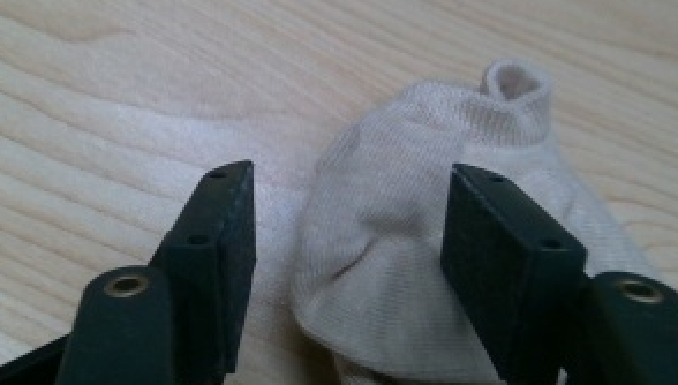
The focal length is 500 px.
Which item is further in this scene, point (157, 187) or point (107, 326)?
point (157, 187)

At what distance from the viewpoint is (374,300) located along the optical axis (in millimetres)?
88

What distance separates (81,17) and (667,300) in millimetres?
157

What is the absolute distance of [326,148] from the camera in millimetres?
139

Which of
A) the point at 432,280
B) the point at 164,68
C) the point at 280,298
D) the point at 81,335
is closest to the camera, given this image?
the point at 81,335

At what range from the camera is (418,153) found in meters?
0.101

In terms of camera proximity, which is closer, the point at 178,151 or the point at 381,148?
the point at 381,148

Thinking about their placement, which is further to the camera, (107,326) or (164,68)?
(164,68)

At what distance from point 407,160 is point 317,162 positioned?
1.65 inches

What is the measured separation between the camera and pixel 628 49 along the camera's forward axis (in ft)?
0.582

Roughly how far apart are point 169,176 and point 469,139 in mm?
74

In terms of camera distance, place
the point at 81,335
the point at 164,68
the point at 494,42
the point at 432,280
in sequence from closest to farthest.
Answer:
the point at 81,335 → the point at 432,280 → the point at 164,68 → the point at 494,42

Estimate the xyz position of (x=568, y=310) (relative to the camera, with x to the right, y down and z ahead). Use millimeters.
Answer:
(31, 16, 71)

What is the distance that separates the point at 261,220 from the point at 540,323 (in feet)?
0.243

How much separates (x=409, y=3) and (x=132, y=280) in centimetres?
13.7

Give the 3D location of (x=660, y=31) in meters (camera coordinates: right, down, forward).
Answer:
(0.115, -0.058, 0.185)

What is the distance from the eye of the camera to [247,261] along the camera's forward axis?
94 mm

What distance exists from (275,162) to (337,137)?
1.9 cm

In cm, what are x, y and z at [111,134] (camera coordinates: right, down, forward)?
(-6.0, -1.5, 13.0)

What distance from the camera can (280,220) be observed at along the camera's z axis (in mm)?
128

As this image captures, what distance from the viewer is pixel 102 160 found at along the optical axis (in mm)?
126

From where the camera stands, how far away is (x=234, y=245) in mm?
81

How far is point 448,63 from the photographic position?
161 millimetres
